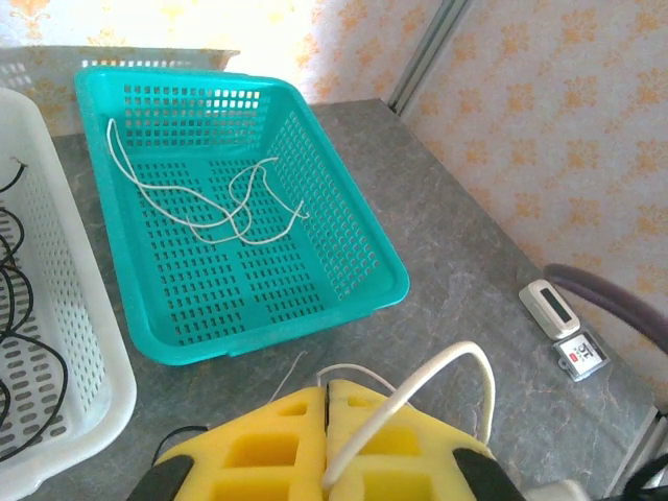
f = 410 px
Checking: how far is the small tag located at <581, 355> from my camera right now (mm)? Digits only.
590
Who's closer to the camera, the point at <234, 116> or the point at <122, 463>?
point at <122, 463>
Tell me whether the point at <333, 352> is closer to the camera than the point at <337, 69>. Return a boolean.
true
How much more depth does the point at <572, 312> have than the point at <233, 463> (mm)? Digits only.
551
